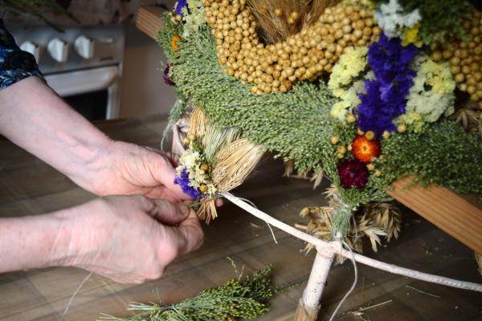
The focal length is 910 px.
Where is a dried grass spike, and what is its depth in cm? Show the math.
Position in the image: (235, 164)
Opposite edges: (216, 185), (253, 144)
Size in the image = sqrt((253 - 216)**2 + (185 - 144)**2) = 55 px
Physical size ~ 5.3 cm
Depth = focal length * physical size / size in the image = 910 * 5.3 / 55 = 87.7 cm
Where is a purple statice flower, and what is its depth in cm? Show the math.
Position in the image: (386, 85)
Opposite edges: (377, 136), (398, 38)
Size in the image = sqrt((398 - 377)**2 + (136 - 38)**2) = 100 px
Physical size ~ 8.4 cm
Depth = focal length * physical size / size in the image = 910 * 8.4 / 100 = 76.4 cm
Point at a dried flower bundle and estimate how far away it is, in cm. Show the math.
Position in the image: (218, 161)
Opposite edges: (215, 217), (220, 129)
Size in the image = sqrt((220 - 215)**2 + (217 - 129)**2) = 88 px
Physical size ~ 8.6 cm
Depth = focal length * physical size / size in the image = 910 * 8.6 / 88 = 88.9 cm
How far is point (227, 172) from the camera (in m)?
0.877
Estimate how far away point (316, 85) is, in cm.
83.3
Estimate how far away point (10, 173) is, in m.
1.023
